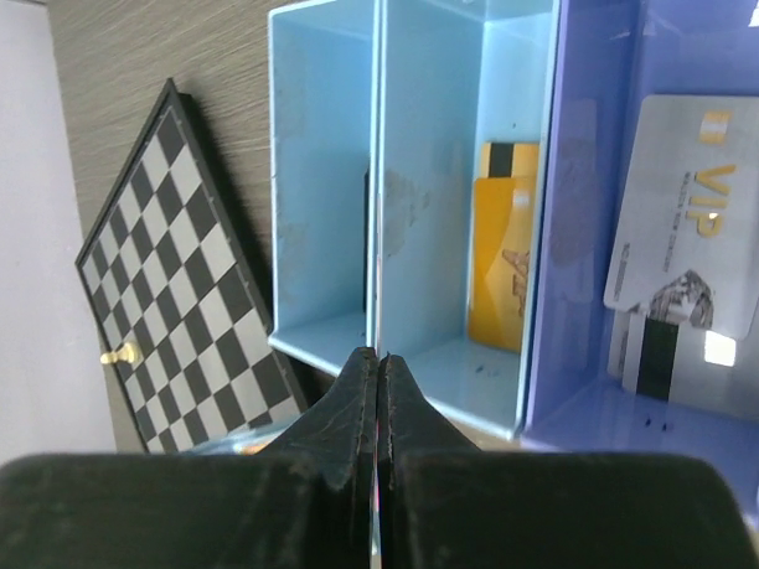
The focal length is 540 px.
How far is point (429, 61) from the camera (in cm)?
22.9
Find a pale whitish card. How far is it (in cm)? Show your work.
Pixel: (717, 148)
Edges: (676, 322), (730, 97)
Apparent size = sqrt((730 - 676)^2 + (322 - 97)^2) = 231 px
Real size: about 8.5 cm
Depth = focal length * real size / apparent size = 540 * 8.5 / 231 = 19.9 cm
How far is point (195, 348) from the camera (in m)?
0.463
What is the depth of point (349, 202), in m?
0.292
